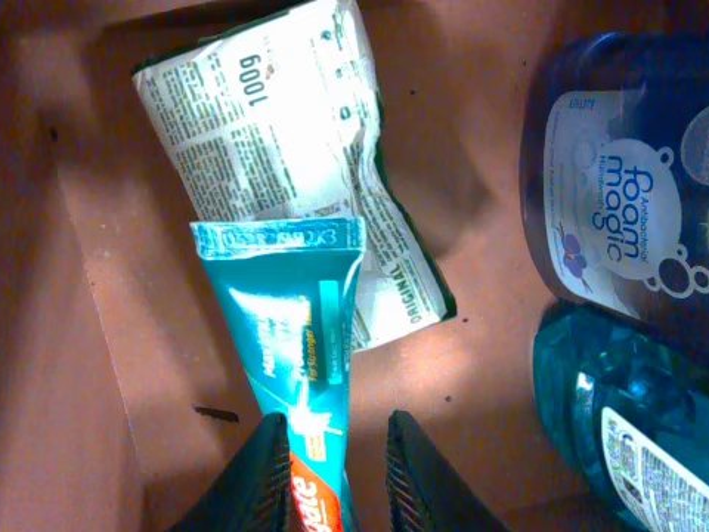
Operator: Along the viewing direction, how far away is the bottle at x=668, y=139?
a) 68 mm b) 95 mm c) 135 mm d) 190 mm
Robot: b
Operator: How much left-right adjustment before the fingers are lined up with the bottle at x=668, y=139?
a) right 66 mm b) left 66 mm
Robot: a
Operator: In the tool frame, what's the up-or-down component of the offset to the bottle at x=668, y=139 from the tool axis?
a) down 53 mm b) up 53 mm
Robot: b
